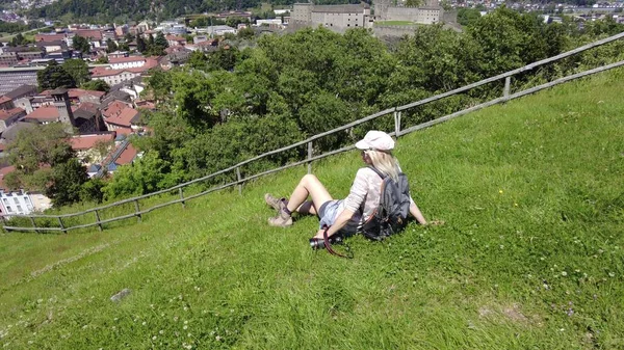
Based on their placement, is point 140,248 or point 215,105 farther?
point 215,105

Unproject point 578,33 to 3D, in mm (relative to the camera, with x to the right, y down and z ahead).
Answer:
(32782, -17382, 49500)

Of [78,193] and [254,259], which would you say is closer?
[254,259]

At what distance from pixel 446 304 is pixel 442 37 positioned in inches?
945

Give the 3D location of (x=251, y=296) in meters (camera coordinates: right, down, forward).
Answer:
(-0.65, 1.30, 4.31)

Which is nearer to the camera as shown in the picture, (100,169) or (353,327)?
(353,327)

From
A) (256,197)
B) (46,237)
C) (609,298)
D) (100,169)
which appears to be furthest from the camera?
(100,169)

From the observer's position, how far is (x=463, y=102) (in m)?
18.1

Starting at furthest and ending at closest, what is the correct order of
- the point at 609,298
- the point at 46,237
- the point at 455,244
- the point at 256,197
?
the point at 46,237
the point at 256,197
the point at 455,244
the point at 609,298

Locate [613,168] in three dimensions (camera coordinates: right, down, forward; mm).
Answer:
(3749, -78, 5016)

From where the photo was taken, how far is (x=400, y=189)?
4410 millimetres

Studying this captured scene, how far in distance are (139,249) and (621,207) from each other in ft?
27.3

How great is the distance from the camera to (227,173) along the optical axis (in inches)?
841

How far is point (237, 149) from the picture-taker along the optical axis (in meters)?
22.6

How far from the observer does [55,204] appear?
3148cm

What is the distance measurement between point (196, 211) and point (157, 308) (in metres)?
7.55

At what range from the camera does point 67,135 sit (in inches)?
1577

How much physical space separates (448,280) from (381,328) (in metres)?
0.90

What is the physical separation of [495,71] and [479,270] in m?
21.9

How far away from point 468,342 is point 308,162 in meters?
5.97

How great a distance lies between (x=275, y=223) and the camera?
5922 mm

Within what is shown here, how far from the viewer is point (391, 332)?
137 inches

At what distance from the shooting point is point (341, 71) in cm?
2691
